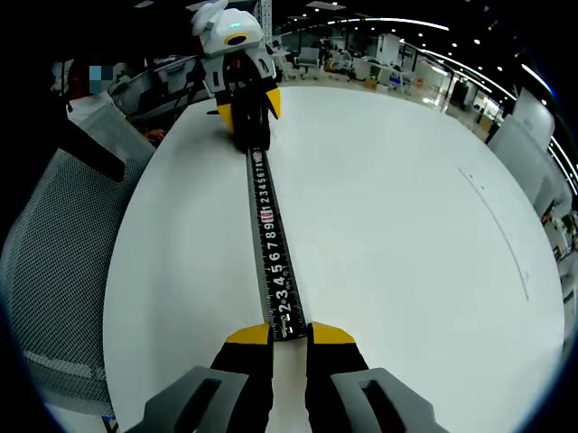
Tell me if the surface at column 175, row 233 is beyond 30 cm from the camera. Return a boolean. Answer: false
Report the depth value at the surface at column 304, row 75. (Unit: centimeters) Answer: about 303.6 cm
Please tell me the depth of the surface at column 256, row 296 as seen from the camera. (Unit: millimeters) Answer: about 137 mm
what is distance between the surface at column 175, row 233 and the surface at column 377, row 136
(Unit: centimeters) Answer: about 31.2 cm
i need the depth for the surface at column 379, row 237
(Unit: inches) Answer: about 6.5 in
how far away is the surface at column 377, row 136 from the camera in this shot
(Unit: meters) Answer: about 0.262 m
